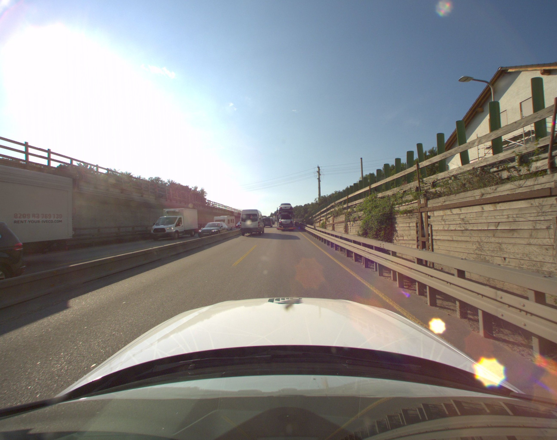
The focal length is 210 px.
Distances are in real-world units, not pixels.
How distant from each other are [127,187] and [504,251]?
25.6 meters

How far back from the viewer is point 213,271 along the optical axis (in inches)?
256

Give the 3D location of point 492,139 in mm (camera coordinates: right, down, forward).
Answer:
(4305, -1602, 4264)

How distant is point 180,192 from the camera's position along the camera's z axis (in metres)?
30.8

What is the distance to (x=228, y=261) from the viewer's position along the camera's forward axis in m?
7.96

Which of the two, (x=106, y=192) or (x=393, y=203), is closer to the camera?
(x=393, y=203)

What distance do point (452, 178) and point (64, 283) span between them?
30.9 feet

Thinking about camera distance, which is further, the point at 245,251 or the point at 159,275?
the point at 245,251

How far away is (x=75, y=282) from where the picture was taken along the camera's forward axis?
16.5ft

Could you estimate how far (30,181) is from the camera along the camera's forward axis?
7.46 m

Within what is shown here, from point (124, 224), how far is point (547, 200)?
88.6 feet

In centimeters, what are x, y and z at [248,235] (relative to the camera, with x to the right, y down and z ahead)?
(-355, 172, 2170)

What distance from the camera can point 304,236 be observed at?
19.6m

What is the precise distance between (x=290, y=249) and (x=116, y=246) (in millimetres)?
11846

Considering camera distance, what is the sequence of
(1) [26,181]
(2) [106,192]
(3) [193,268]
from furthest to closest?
(2) [106,192] > (1) [26,181] > (3) [193,268]

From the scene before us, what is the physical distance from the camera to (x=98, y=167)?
672 inches

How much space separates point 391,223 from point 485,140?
3.38 m

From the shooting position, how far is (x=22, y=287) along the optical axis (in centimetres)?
406

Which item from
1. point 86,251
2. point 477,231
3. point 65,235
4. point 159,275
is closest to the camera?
point 477,231

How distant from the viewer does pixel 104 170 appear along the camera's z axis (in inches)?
694

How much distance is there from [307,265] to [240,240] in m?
10.3

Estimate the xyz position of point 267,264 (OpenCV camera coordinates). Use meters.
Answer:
(-0.51, 1.58, 7.26)

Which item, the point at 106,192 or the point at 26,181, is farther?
the point at 106,192
